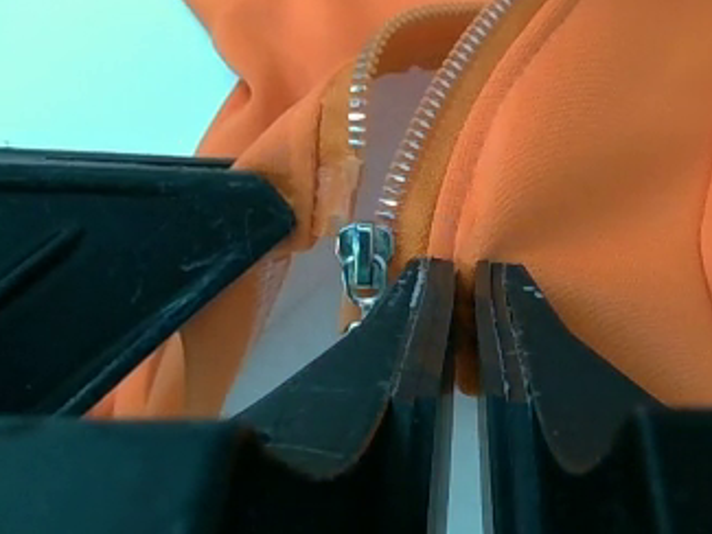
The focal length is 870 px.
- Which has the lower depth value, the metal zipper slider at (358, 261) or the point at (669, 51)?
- The metal zipper slider at (358, 261).
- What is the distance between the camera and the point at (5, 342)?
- I'd estimate 149 millimetres.
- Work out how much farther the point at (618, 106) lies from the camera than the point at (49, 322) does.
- My estimate is 35 millimetres.
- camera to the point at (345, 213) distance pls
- It's about 154 millimetres away.
